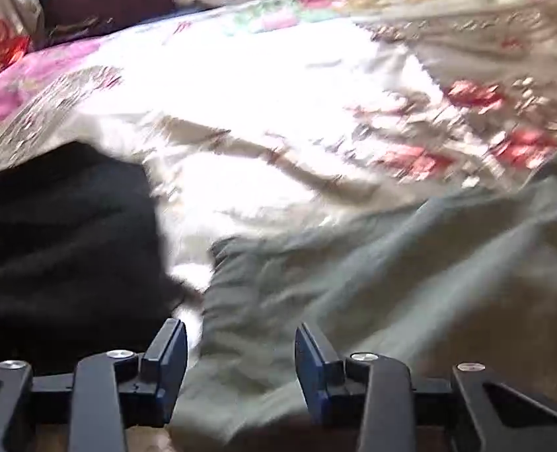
### Which one is closer up, the spot at pixel x=45, y=411 or the bed at x=303, y=103? Tell me briefly.
The spot at pixel x=45, y=411.

### camera to the spot at pixel x=377, y=0 distance pls
Answer in a sentence.
The spot at pixel x=377, y=0 sits about 1112mm away.

### which is nearer, the spot at pixel x=446, y=97 or the spot at pixel x=233, y=3
Tell me briefly.
the spot at pixel x=446, y=97

### distance the bed at x=303, y=103 and the spot at pixel x=446, y=97
Tell me briefly.
Approximately 176mm.

### in the picture how much farther away the spot at pixel x=223, y=0 is than the spot at pixel x=482, y=168
Answer in a sentence.
Depth difference is 1534mm.

### Does the spot at pixel x=28, y=88 sit beyond the 420mm mark from the camera? Yes or no?
yes

